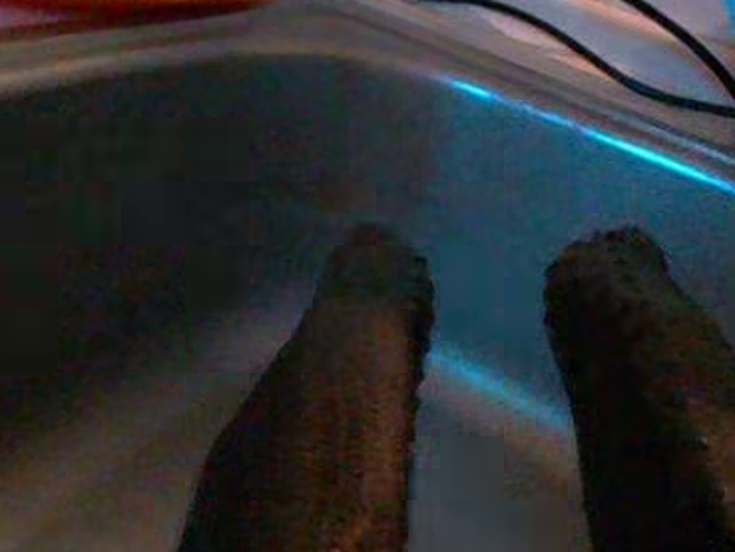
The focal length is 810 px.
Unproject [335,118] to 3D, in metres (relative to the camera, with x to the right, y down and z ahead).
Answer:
(-0.015, -0.076, 0.385)

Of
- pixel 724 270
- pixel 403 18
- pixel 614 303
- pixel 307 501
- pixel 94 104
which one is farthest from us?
pixel 403 18

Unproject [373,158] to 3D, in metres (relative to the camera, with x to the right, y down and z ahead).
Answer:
(0.003, -0.059, 0.396)

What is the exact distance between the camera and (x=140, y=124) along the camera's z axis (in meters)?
0.32

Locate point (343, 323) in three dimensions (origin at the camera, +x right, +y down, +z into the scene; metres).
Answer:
(-0.002, 0.004, 0.078)

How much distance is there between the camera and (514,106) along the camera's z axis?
375mm

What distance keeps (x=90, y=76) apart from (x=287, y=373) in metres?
0.25

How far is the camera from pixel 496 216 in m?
0.40

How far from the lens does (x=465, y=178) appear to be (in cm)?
39.5

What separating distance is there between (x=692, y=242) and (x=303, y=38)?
8.07 inches

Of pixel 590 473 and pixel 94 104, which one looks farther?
pixel 94 104

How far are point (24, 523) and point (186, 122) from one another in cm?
16.8

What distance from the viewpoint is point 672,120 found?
392 millimetres

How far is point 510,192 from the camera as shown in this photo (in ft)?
1.27

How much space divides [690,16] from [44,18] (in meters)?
0.31

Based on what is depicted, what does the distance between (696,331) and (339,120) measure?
1.063ft

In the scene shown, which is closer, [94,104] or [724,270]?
[94,104]

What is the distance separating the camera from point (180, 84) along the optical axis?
327 mm

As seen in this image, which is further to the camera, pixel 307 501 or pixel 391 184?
pixel 391 184

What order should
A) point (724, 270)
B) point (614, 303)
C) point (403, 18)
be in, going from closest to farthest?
point (614, 303) < point (724, 270) < point (403, 18)

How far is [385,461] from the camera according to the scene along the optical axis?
63mm

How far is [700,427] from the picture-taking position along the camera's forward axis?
63 millimetres

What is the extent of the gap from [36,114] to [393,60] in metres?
0.17
